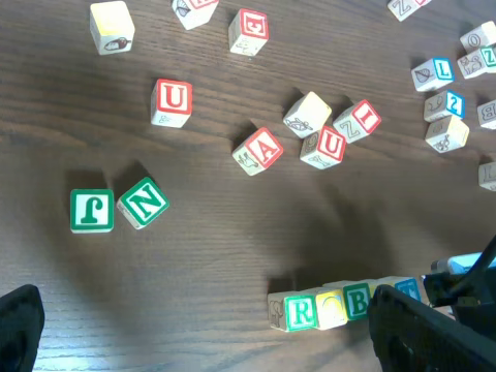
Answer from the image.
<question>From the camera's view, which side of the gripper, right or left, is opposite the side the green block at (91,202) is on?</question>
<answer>Right</answer>
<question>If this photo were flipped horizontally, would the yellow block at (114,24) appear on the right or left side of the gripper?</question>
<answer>Right</answer>
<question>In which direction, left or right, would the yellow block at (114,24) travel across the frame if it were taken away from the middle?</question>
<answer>Left</answer>
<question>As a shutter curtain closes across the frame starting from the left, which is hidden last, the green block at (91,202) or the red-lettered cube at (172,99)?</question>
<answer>The red-lettered cube</answer>
